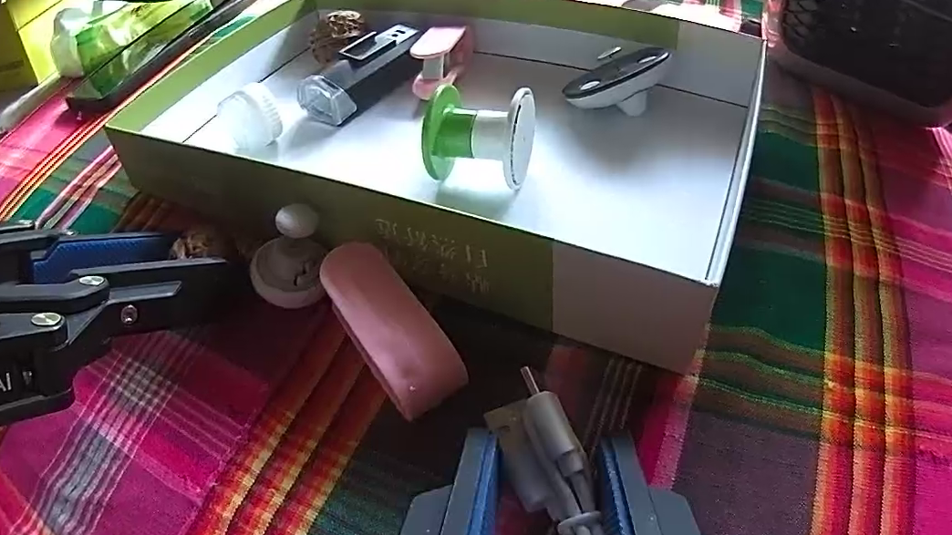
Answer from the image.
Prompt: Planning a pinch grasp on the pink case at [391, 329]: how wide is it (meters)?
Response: 0.019 meters

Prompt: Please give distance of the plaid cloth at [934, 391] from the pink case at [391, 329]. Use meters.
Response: 0.154 meters

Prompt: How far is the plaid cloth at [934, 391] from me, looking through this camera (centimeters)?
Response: 13.7 centimeters

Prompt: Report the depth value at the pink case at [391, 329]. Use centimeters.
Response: 12.8 centimeters

